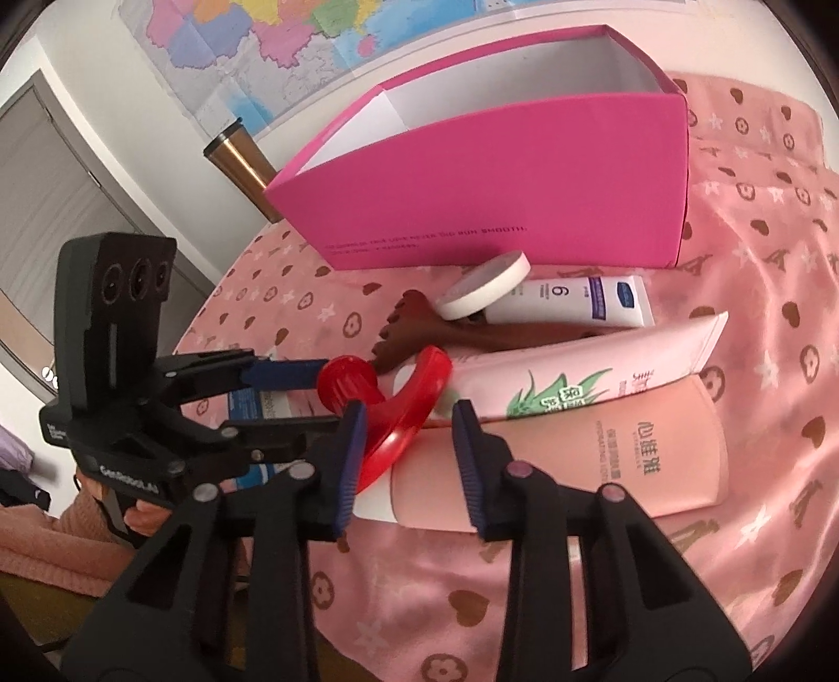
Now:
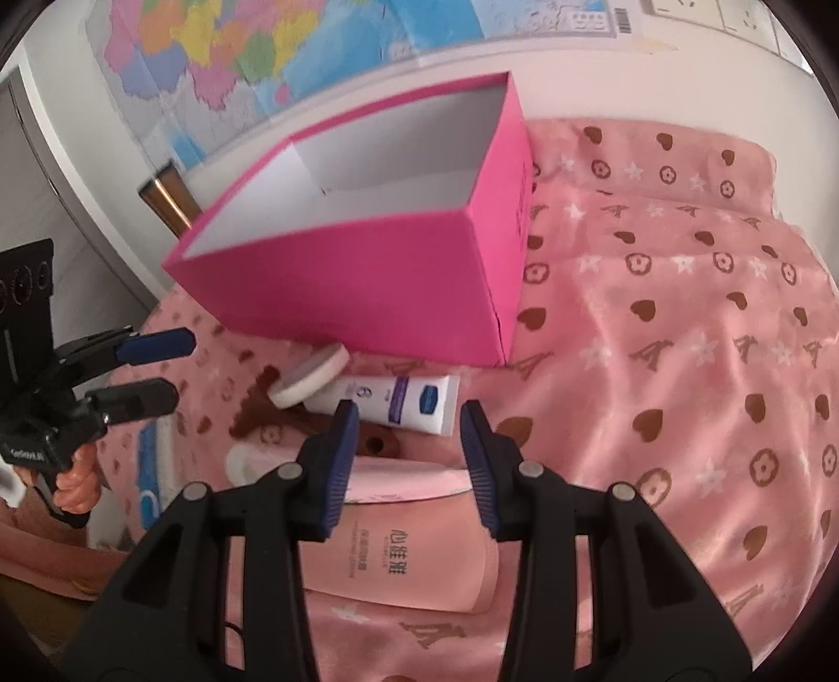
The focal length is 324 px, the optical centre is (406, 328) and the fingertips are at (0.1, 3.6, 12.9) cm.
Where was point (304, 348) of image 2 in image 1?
[451, 269]
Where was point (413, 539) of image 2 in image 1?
[658, 431]
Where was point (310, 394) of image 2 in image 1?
[497, 298]
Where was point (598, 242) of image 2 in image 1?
[711, 172]
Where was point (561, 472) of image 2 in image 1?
[751, 350]
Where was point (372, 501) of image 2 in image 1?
[615, 394]
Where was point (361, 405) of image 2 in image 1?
[560, 304]
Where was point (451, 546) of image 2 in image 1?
[690, 434]
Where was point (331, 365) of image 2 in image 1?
[519, 265]
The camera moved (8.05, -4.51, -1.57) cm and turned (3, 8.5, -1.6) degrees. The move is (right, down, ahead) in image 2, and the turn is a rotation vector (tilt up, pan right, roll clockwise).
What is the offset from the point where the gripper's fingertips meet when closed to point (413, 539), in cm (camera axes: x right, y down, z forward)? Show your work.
Same point in image 1: (658, 431)
Lens distortion: too large to triangulate
Estimated depth ~ 12.0 cm
Right of the camera ~ 0.3 cm
Down from the camera ~ 9.2 cm
From the fingertips = (right, down, depth) - fingertips = (0.3, 9.2, 12.0) - (0.1, 3.6, 12.9) = (0.2, 5.6, -0.9) cm
If I closed now, would that point be between the fingertips? no
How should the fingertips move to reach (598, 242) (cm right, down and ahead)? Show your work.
Same point in image 1: (711, 172)
Lens distortion: too large to triangulate
Estimated depth ~ 20.4 cm
Right of the camera ~ 14.2 cm
Down from the camera ~ -6.4 cm
From the fingertips = (right, down, depth) - fingertips = (14.2, -6.4, 20.4) - (0.1, 3.6, 12.9) = (14.1, -10.0, 7.5) cm
If I closed now, would that point be between the fingertips? no
